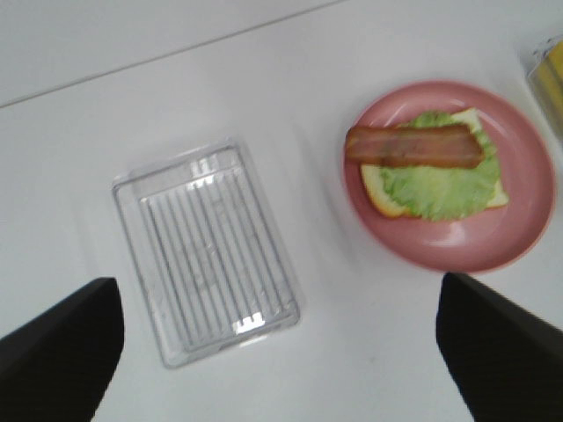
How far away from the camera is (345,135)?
483mm

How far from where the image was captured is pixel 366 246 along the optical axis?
45.3 centimetres

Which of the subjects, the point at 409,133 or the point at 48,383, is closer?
the point at 48,383

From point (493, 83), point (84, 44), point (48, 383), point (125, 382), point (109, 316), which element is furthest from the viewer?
point (84, 44)

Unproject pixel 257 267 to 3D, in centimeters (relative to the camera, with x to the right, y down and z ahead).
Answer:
(-2.4, 7.9, 45.4)

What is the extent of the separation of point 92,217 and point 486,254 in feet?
1.350

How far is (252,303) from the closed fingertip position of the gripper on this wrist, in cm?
33.7

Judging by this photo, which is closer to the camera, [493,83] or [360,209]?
[360,209]

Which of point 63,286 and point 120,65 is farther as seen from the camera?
point 120,65

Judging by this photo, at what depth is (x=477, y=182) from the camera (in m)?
0.431

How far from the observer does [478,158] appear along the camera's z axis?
434 mm

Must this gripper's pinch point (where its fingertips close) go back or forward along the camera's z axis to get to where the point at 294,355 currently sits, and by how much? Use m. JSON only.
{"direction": "forward", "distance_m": 0.311}

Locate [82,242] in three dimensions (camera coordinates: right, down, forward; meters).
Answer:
(-0.212, 0.054, 0.470)

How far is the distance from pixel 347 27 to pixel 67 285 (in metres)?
0.424

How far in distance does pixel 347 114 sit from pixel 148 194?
23.8 centimetres

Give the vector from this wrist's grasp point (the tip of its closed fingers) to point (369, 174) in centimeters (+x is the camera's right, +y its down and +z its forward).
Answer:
(9.1, -4.9, 32.2)

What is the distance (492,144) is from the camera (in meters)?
0.442

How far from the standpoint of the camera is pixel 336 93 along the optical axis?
495 millimetres

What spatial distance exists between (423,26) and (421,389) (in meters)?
0.393

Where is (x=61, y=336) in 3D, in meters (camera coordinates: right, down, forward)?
(-0.044, 0.029, 0.089)

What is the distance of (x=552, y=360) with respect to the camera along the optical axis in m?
0.076

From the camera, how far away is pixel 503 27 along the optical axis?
50.5 cm

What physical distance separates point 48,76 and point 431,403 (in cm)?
54.4

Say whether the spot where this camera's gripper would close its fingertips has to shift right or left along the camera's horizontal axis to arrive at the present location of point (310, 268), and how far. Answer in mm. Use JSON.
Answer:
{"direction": "right", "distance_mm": 31}

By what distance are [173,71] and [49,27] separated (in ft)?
0.549

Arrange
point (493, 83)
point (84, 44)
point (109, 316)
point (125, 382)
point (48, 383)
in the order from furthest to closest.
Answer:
point (84, 44) → point (493, 83) → point (125, 382) → point (109, 316) → point (48, 383)

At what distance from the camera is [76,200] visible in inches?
18.93
